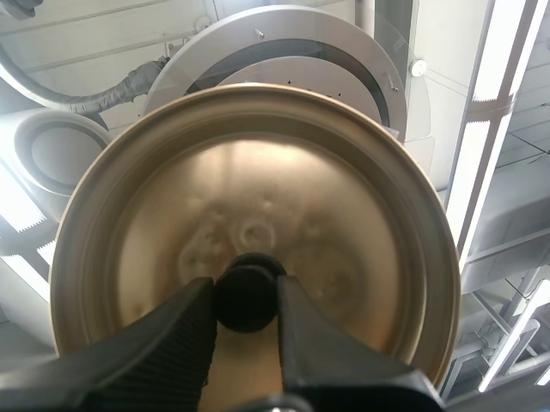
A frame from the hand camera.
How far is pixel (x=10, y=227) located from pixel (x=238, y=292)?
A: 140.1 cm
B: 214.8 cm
A
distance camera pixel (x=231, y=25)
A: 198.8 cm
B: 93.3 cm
B
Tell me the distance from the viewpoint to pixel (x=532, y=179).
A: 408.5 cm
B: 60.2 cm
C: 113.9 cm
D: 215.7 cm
D
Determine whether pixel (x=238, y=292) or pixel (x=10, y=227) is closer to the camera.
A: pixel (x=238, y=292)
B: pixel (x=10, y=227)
A
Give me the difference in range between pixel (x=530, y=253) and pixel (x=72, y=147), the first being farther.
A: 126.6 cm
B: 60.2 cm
A
